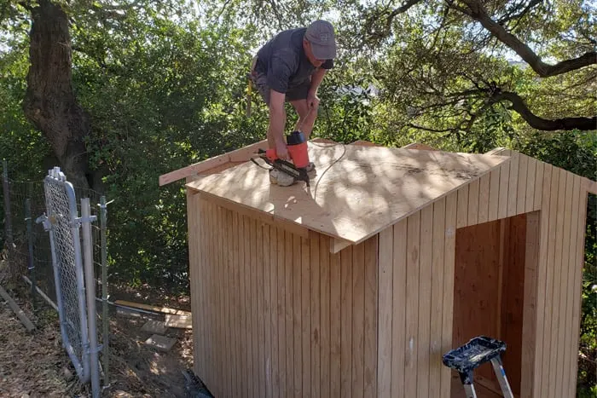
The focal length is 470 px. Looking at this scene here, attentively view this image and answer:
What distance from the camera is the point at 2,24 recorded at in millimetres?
8719

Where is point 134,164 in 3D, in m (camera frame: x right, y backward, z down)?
(-2.66, -7.66, -0.55)

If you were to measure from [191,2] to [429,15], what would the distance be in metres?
4.84

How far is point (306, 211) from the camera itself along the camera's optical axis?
9.60ft

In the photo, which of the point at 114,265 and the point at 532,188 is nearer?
the point at 532,188

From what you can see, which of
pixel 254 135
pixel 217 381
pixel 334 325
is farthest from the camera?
pixel 254 135

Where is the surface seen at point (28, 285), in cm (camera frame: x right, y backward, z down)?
(-339, -593, 108)

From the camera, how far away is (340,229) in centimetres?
249

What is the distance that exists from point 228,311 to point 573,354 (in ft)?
10.2

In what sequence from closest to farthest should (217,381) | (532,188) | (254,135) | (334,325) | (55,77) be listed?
1. (334,325)
2. (532,188)
3. (217,381)
4. (55,77)
5. (254,135)

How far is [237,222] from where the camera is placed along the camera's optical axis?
4066 millimetres

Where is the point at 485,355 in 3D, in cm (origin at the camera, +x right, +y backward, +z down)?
(120, -302, 100)

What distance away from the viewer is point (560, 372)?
4.05m

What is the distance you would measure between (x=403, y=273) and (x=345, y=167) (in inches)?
49.9

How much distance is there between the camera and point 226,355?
4.43m

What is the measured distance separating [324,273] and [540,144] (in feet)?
17.1

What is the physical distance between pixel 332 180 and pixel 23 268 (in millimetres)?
4669

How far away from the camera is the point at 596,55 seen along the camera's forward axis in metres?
7.38

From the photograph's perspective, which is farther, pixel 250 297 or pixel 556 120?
pixel 556 120

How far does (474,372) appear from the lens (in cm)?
499

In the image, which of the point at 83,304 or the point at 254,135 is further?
the point at 254,135

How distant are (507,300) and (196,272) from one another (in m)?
3.15

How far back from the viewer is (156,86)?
8258mm
